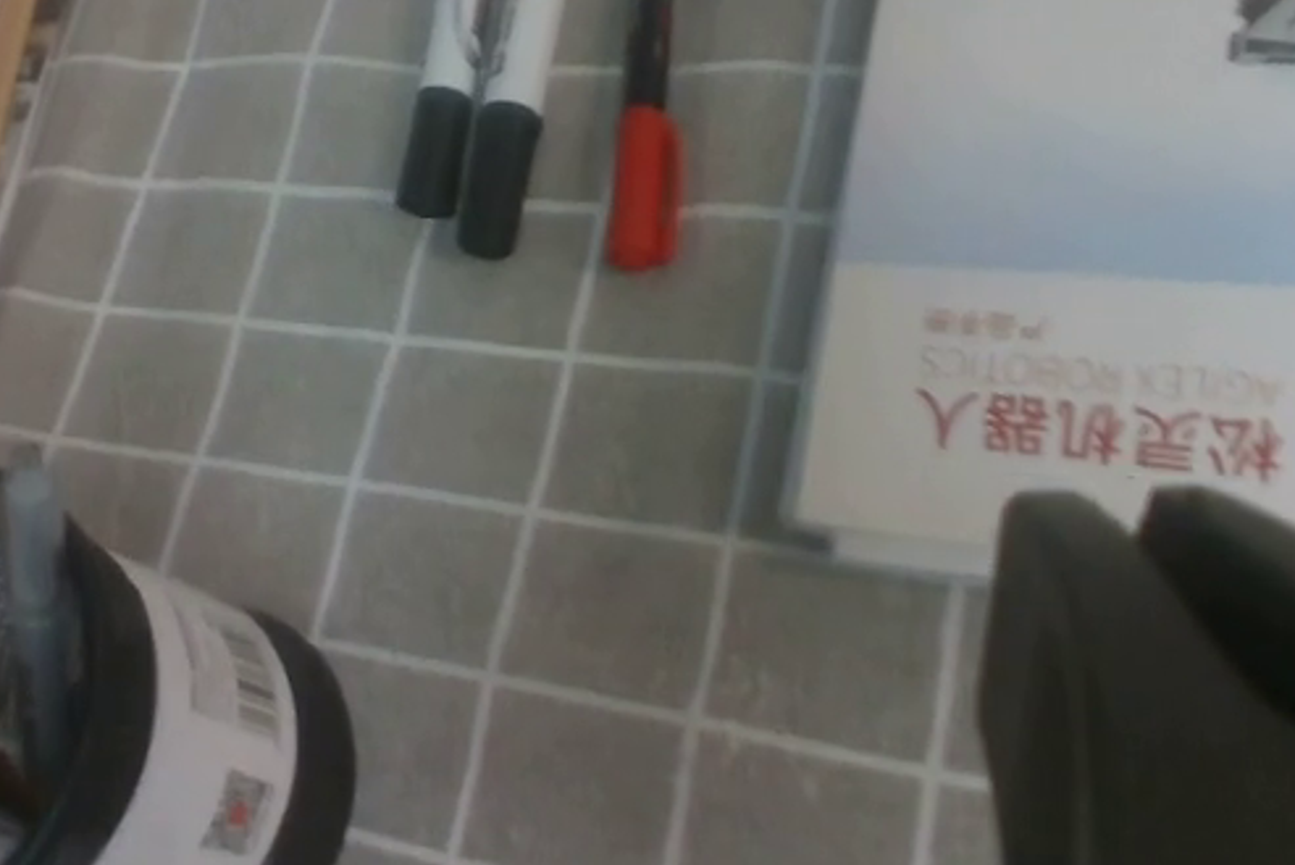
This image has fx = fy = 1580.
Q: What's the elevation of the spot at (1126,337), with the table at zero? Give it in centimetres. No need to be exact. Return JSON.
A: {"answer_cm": 2}
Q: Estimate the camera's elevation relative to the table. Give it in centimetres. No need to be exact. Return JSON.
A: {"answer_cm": 32}
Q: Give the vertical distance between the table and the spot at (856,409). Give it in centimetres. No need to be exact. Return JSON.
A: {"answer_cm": 2}
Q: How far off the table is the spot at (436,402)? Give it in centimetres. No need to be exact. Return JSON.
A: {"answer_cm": 0}
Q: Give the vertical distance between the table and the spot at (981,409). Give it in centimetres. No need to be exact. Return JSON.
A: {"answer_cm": 2}
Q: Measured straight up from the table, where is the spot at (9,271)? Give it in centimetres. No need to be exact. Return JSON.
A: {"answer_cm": 0}
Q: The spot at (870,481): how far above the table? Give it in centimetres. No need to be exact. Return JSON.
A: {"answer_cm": 2}
